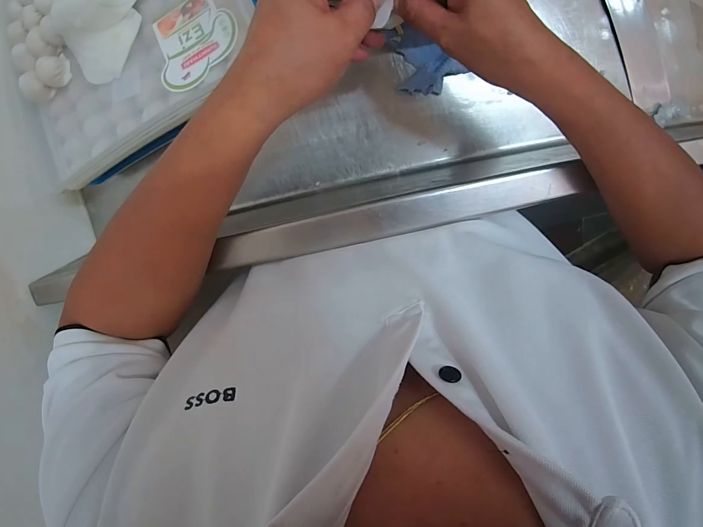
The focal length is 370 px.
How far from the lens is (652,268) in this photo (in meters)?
0.229

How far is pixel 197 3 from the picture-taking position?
26.8 centimetres

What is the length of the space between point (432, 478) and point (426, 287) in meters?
0.109

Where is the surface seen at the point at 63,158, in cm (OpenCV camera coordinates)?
(-33.5, -11.7, 32.5)

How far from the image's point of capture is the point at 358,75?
1.224 ft

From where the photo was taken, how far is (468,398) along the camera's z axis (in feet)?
0.502

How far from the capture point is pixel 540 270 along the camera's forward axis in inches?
8.57

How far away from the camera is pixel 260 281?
0.908 feet

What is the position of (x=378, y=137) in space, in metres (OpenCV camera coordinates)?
(0.031, -0.139, 0.398)

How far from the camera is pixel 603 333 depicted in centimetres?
17.3

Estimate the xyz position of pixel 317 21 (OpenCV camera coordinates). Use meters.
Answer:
(-0.017, -0.134, 0.174)

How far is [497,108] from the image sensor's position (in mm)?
382

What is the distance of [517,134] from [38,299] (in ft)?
1.973

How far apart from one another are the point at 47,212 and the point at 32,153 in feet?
0.249

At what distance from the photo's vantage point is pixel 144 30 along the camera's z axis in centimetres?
28.0
